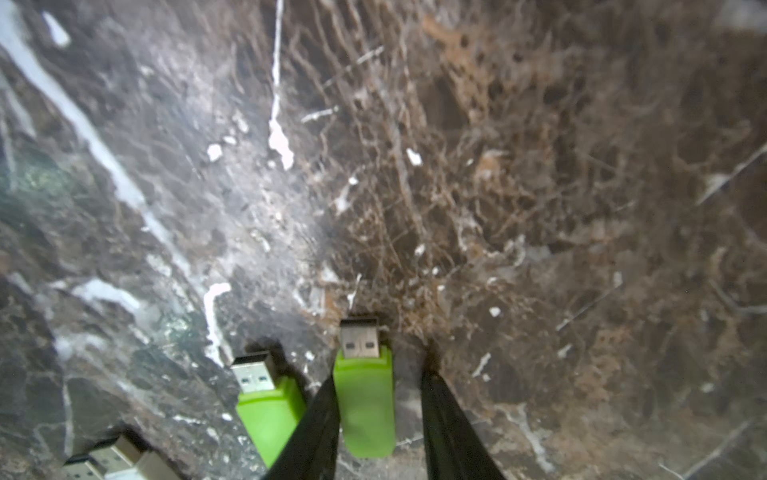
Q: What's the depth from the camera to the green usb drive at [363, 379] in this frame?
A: The green usb drive at [363, 379] has a depth from the camera of 8.4 cm.
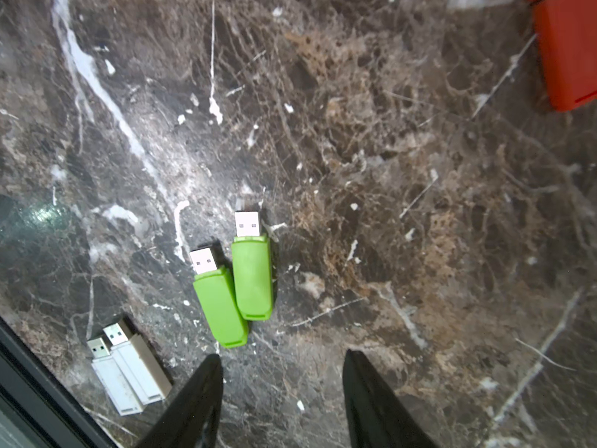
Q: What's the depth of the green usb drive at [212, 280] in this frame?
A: The green usb drive at [212, 280] has a depth from the camera of 12.9 cm.
